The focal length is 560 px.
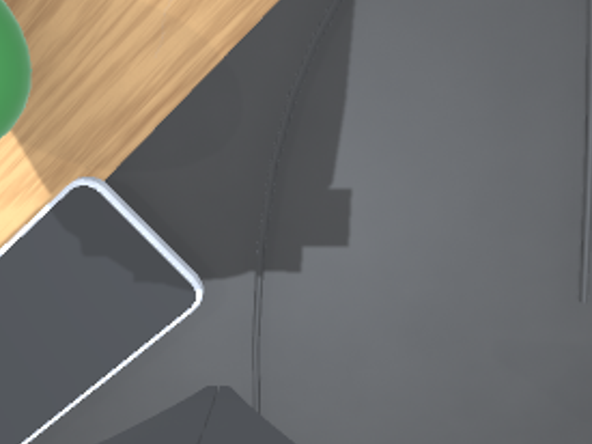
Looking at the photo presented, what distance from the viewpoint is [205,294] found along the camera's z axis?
0.800 ft

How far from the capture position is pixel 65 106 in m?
0.22

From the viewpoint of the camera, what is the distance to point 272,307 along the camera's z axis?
0.25 m

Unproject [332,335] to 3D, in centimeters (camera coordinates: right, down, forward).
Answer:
(1.6, 5.1, 25.1)

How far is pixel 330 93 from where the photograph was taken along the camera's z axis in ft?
0.71

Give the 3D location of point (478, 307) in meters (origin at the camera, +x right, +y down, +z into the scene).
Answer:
(0.080, 0.038, 0.247)

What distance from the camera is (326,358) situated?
10.04 inches

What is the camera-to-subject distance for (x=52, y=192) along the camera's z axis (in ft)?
0.75

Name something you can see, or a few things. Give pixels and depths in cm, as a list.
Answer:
- phone [41,324]: 23.8 cm

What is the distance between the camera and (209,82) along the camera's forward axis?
8.50 inches

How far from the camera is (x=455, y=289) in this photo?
24.4 cm
